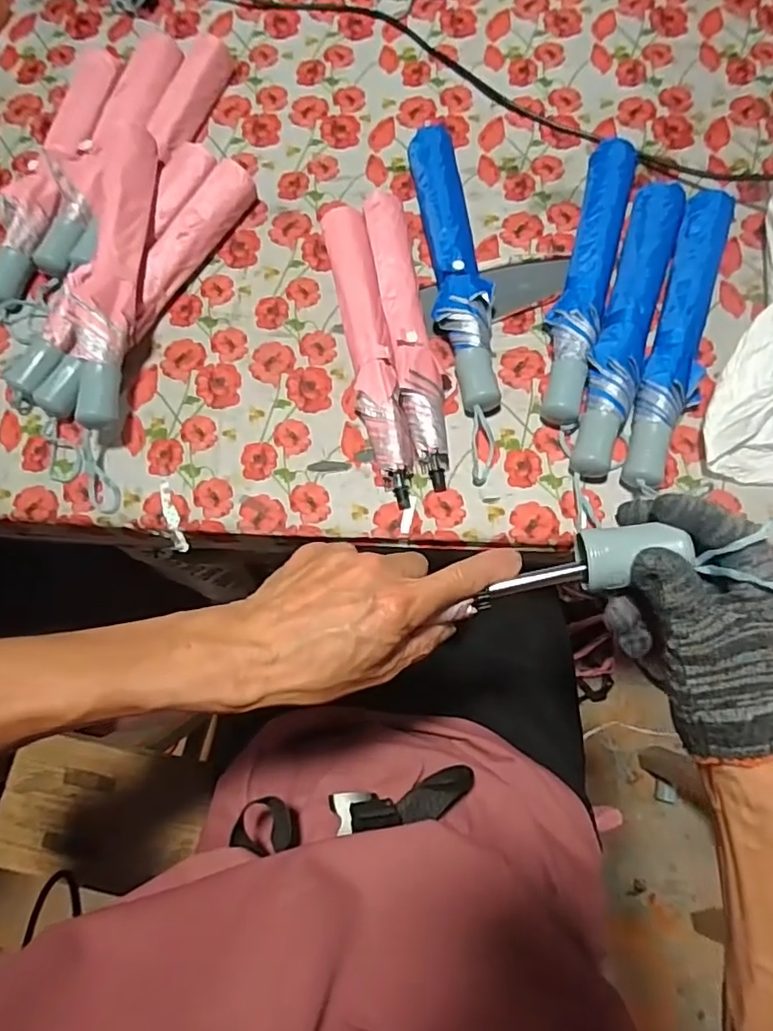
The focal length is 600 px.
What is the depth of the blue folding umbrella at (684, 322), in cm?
60.8
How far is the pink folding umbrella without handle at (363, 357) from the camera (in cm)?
62.1
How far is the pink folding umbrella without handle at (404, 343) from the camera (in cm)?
61.8
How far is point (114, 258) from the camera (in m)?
0.59
